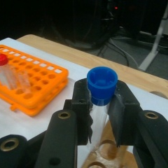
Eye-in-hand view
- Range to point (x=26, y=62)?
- Depth: 0.36 m.
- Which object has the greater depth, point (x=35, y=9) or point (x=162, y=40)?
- Point (x=162, y=40) is farther.
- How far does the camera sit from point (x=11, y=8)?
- The depth is 1.25 m.
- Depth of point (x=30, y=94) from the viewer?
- Around 0.28 m.
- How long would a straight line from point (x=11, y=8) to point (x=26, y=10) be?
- Roughly 0.19 m in a straight line.
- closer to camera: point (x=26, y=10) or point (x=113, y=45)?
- Point (x=26, y=10), it seems.
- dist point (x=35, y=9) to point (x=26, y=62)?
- About 1.36 m.
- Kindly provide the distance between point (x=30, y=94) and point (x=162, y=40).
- Best guess: 1.96 m.
